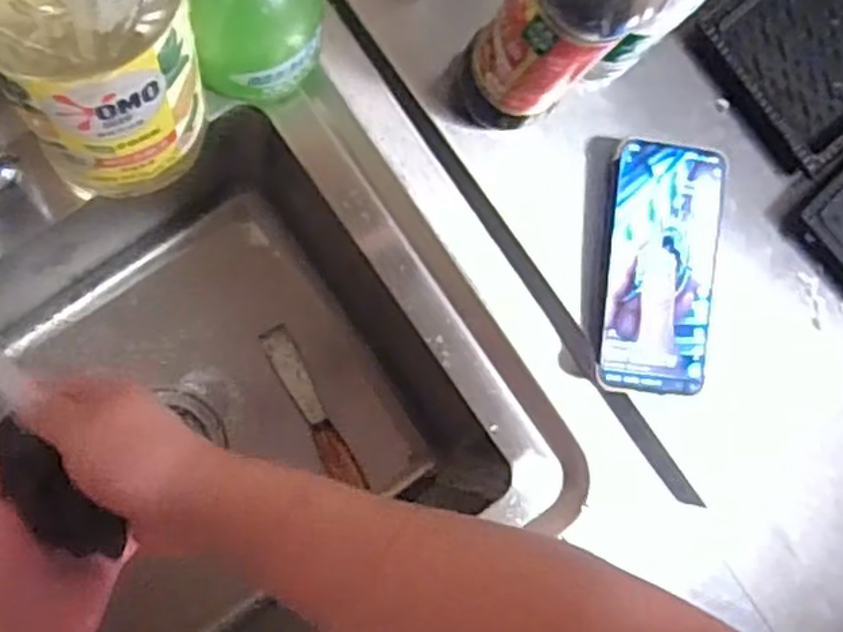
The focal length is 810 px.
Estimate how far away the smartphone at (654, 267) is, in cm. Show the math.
Edge pixels: (671, 144), (645, 392)
True size across the view ~ 16.5 cm
Size in the image = sqrt((671 - 645)**2 + (392 - 144)**2) = 249 px
Distance from the camera = focal length * true size / size in the image = 810 * 16.5 / 249 = 53.7 cm
